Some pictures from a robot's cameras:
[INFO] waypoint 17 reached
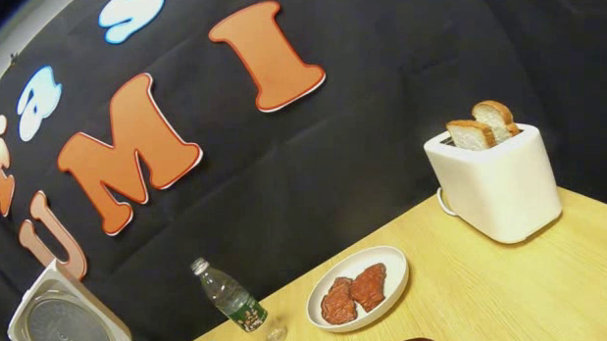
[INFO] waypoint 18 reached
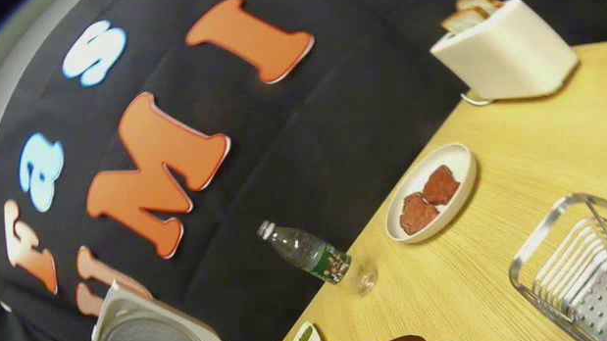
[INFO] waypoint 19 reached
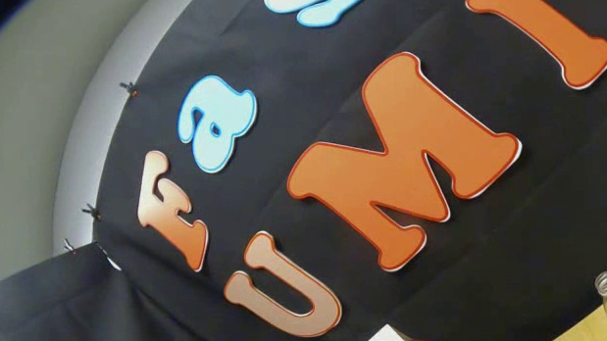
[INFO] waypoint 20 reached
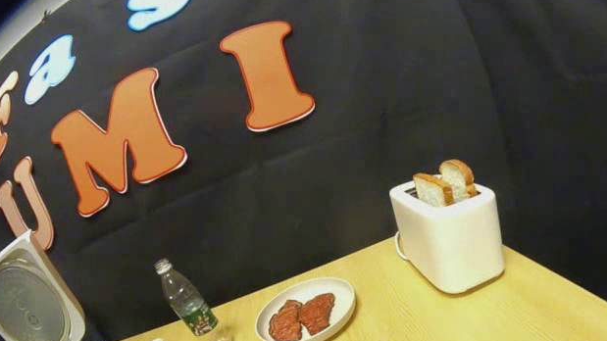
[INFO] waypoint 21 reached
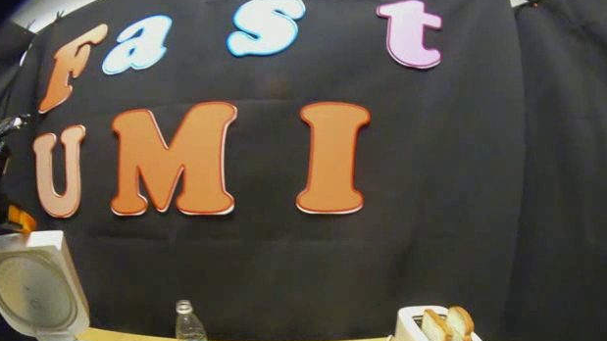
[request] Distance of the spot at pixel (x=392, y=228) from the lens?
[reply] about 77 cm
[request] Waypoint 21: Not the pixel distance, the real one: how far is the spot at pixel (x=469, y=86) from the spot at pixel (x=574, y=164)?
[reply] about 39 cm
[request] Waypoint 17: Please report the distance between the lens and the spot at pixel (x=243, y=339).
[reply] about 57 cm
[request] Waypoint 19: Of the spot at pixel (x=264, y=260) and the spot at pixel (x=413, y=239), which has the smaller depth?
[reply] the spot at pixel (x=413, y=239)
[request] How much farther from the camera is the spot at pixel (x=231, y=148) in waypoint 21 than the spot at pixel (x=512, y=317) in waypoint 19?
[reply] 31 cm
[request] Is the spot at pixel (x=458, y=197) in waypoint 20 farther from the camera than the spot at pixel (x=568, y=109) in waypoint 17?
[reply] nope
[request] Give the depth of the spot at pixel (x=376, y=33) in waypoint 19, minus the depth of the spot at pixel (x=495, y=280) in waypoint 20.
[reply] 15 cm
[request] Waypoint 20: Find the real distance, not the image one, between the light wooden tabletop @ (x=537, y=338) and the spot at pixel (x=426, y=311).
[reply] about 18 cm
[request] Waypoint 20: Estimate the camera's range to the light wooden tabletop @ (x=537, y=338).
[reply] about 23 cm
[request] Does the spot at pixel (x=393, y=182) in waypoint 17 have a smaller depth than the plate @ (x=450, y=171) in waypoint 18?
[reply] nope
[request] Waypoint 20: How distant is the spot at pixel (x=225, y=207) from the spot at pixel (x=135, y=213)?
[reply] about 25 cm
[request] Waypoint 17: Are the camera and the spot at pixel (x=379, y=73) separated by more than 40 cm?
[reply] yep
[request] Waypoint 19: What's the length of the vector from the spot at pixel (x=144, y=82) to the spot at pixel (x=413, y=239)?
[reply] about 91 cm
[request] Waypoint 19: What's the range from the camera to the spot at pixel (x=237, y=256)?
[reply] about 74 cm
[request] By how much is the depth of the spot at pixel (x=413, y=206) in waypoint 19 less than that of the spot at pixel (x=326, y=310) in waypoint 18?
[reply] 8 cm
